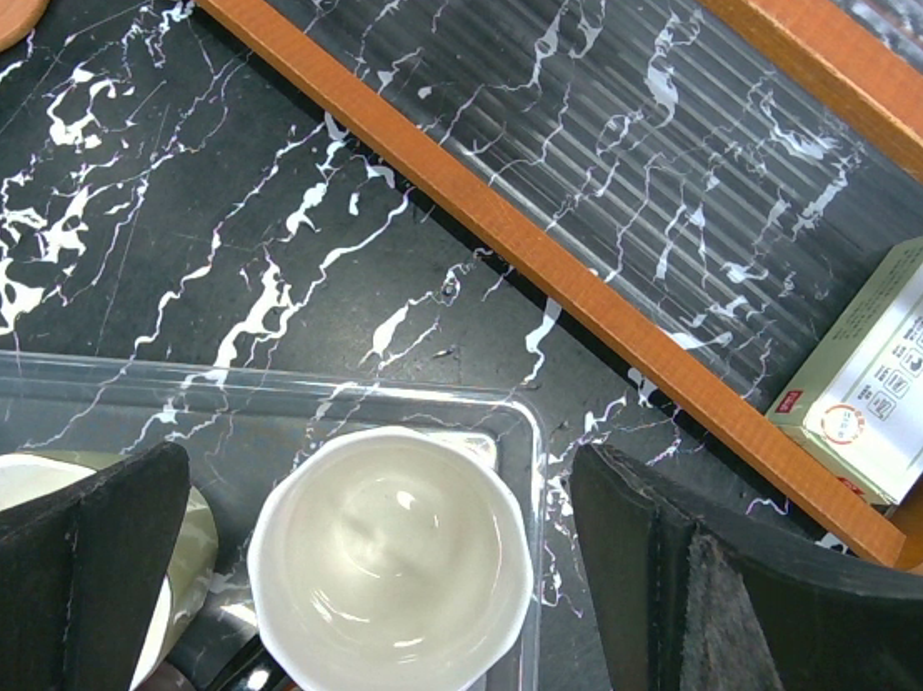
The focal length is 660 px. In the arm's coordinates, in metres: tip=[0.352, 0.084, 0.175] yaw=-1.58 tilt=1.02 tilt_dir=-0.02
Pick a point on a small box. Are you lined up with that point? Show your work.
Small box: pixel (863, 407)
Spot straight below the gripper: (377, 459)
Error right in the picture ≈ 0.210 m
Error up in the picture ≈ 0.024 m
Picture right, in the arm's axes = (cos(yaw), sin(yaw)) = (cos(-1.58), sin(-1.58)) = (-0.009, -1.000)
Picture up, in the arm's axes = (-sin(yaw), cos(yaw)) = (1.000, -0.009)
Move = error right · picture right + error up · picture up = 0.210 · (-0.009, -1.000) + 0.024 · (1.000, -0.009) = (0.022, -0.210) m
Target = tip + move = (0.352, 0.084) + (0.022, -0.210) = (0.374, -0.126) m
Distance to move = √(0.022² + (-0.210)²) = 0.211 m
Lined up (within 0.02 m)? 0.211 ≥ 0.02, so no
